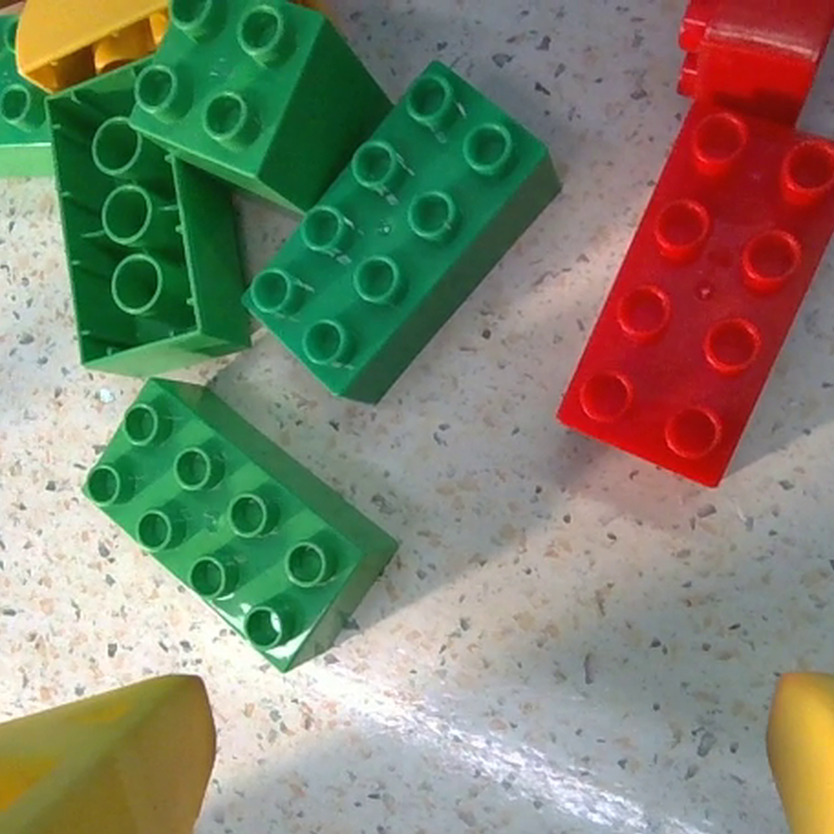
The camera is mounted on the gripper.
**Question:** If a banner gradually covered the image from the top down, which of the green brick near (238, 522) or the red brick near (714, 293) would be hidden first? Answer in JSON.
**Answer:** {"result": "the red brick"}

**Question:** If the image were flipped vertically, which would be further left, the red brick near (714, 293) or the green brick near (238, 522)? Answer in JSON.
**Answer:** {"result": "the green brick"}

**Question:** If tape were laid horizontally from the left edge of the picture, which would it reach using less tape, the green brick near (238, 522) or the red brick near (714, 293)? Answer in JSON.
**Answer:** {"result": "the green brick"}

